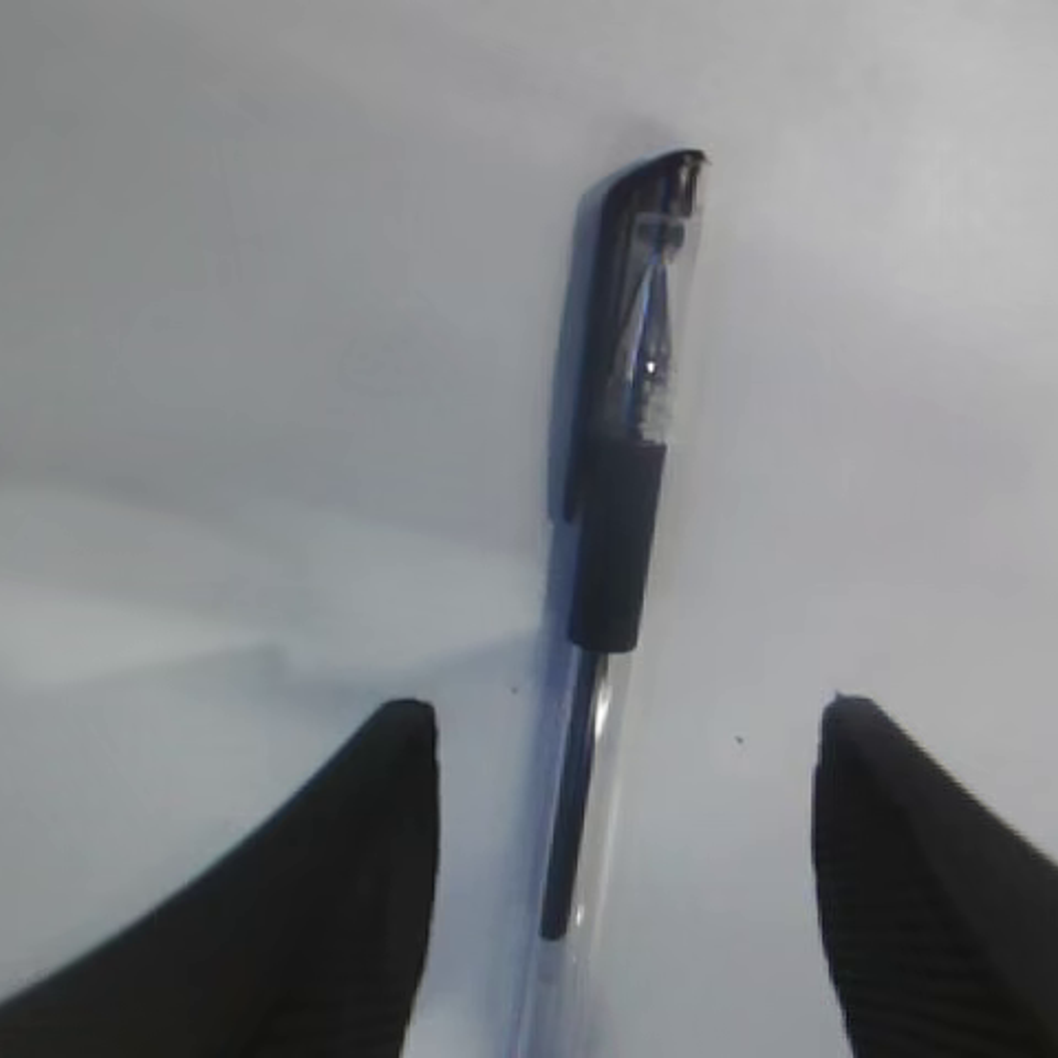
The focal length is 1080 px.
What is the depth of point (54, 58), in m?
0.131
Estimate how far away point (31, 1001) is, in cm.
6.6
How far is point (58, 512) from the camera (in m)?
0.142
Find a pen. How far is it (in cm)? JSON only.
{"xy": [649, 219], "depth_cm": 14.0}
